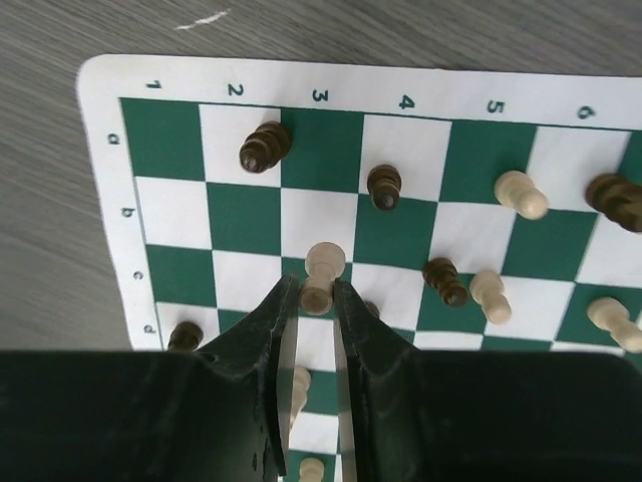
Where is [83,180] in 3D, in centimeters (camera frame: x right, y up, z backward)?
(-12.0, 3.0, -19.6)

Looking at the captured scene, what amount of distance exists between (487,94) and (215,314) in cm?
17.6

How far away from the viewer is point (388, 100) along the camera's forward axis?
0.166 metres

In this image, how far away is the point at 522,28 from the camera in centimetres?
15.0

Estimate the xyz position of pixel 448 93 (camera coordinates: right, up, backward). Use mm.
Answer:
(52, 61, -162)

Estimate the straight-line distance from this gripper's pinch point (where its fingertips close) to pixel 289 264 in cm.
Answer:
5.7

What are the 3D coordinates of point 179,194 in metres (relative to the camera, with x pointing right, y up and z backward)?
(-0.071, 0.023, -0.194)

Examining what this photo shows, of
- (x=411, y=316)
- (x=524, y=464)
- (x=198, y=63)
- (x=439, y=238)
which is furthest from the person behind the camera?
(x=411, y=316)

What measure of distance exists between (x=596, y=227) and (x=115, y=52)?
0.753 feet

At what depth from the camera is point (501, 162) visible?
0.172 m

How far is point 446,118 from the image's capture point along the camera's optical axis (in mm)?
166

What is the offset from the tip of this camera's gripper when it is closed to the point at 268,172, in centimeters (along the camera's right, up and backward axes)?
(-2.3, 5.0, -3.5)

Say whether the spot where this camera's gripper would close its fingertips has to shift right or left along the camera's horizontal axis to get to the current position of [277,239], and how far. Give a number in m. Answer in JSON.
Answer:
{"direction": "left", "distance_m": 0.020}

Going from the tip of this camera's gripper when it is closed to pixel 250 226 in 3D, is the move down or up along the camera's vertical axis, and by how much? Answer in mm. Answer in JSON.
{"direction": "up", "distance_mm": 25}

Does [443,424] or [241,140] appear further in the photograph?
[241,140]

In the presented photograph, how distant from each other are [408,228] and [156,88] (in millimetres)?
131

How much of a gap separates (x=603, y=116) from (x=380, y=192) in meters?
0.098

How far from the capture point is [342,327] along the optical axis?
95 mm

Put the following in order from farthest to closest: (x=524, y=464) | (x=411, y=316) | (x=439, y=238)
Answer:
(x=411, y=316) → (x=439, y=238) → (x=524, y=464)

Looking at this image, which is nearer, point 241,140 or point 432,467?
point 432,467

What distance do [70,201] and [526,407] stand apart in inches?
8.99

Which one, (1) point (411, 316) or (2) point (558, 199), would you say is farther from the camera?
(1) point (411, 316)

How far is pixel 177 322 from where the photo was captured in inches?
8.99

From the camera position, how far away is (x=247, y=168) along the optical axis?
0.471 feet

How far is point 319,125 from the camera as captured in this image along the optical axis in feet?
0.566

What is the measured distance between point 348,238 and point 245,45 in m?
0.097

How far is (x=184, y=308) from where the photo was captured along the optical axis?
0.733ft
